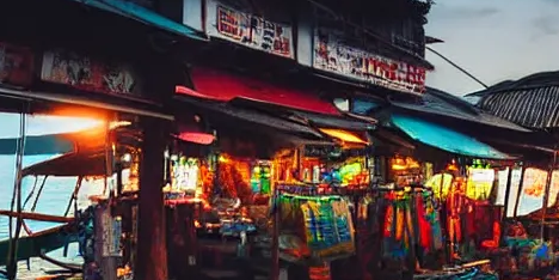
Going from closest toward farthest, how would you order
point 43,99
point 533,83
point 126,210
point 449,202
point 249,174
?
point 43,99 → point 126,210 → point 249,174 → point 449,202 → point 533,83

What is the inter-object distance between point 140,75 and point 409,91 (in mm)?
12494

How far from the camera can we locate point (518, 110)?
3274cm

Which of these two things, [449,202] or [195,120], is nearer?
[195,120]

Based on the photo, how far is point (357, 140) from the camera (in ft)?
55.9

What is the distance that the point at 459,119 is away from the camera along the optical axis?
2501 centimetres

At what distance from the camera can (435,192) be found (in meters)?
21.2

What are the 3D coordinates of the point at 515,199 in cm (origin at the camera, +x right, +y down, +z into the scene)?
(988, 252, 2916)

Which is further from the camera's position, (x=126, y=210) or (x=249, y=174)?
(x=249, y=174)

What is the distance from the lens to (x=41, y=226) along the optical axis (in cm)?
3441

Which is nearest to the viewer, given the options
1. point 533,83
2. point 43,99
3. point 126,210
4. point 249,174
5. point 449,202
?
point 43,99

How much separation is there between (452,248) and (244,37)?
9166 millimetres

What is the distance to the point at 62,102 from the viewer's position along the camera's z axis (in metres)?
11.2

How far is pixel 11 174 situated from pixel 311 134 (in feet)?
21.7

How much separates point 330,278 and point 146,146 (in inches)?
231

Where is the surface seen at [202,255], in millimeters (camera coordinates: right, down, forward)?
(-1555, 2405, 15617)

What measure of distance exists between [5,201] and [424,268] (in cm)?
5420

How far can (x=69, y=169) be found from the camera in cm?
1853

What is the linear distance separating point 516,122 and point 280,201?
19991 millimetres

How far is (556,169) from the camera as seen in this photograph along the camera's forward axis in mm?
27253

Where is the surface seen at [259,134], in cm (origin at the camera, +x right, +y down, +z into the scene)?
(-39, -12, 1594)

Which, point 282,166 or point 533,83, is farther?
point 533,83

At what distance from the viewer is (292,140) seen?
14945 millimetres
